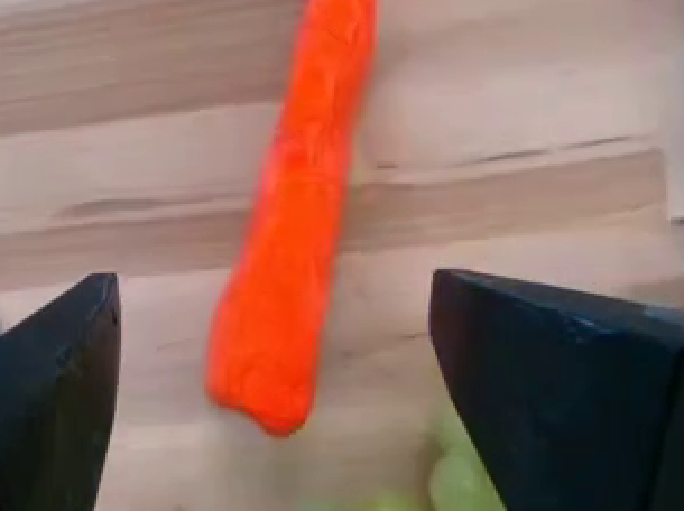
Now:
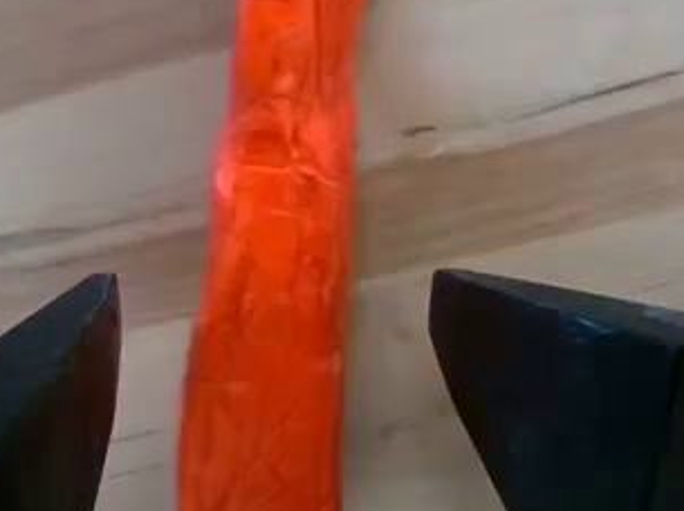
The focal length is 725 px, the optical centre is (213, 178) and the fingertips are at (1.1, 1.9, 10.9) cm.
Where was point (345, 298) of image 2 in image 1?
[331, 265]
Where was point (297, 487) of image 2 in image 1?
[291, 372]
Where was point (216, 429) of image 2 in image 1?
[245, 336]
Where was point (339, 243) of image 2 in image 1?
[333, 230]
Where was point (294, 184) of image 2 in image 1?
[311, 191]
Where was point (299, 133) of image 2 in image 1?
[317, 160]
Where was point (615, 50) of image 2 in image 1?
[507, 133]
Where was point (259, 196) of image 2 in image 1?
[288, 195]
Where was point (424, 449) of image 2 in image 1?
[369, 368]
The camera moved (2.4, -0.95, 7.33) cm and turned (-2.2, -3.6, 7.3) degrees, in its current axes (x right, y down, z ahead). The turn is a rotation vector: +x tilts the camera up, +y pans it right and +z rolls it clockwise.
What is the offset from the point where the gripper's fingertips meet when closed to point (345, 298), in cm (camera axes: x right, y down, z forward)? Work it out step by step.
Same point in image 1: (331, 265)
Lens distortion: small
With the camera's turn undone = (331, 265) rotated by (2.2, 3.6, -7.3) degrees = (386, 219)
Disparity in y = 219 - 298 = -79 px
Pixels from centre = 219 - 178 = 41 px
Depth = (focal length × move down - pixels from centre × move ahead) / disparity = (725 × (-0.95) - 41 × 7.33) / (-79) = (-688.75 - 300.53) / (-79) = -989.28 / (-79) = 12.5 cm
Right of the camera = (x - centre x) × depth / focal length = (345 - 213) × 12.5 / 725 = 2.3 cm
Down from the camera = (y - centre y) × depth / focal length = (298 - 178) × 12.5 / 725 = 2.1 cm
From the fingertips = (right, down, depth) - fingertips = (2.3, 2.1, 12.5) - (1.1, 1.9, 10.9) = (1.2, 0.2, 1.6) cm
Is that point where the fingertips would close? maybe
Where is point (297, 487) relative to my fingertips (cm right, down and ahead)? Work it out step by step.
Same point in image 1: (291, 372)
Lens distortion: small
With the camera's turn undone = (291, 372) rotated by (2.2, 3.6, -7.3) degrees = (359, 330)
Disparity in y = 330 - 487 = -157 px
Pixels from centre = 330 - 178 = 152 px
Depth = (focal length × move down - pixels from centre × move ahead) / disparity = (725 × (-0.95) - 152 × 7.33) / (-157) = (-688.75 - 1114.16) / (-157) = -1802.91 / (-157) = 11.5 cm
Right of the camera = (x - centre x) × depth / focal length = (297 - 213) × 11.5 / 725 = 1.3 cm
Down from the camera = (y - centre y) × depth / focal length = (487 - 178) × 11.5 / 725 = 4.9 cm
From the fingertips = (right, down, depth) - fingertips = (1.3, 4.9, 11.5) - (1.1, 1.9, 10.9) = (0.2, 3.0, 0.6) cm
Is that point where the fingertips would close? no
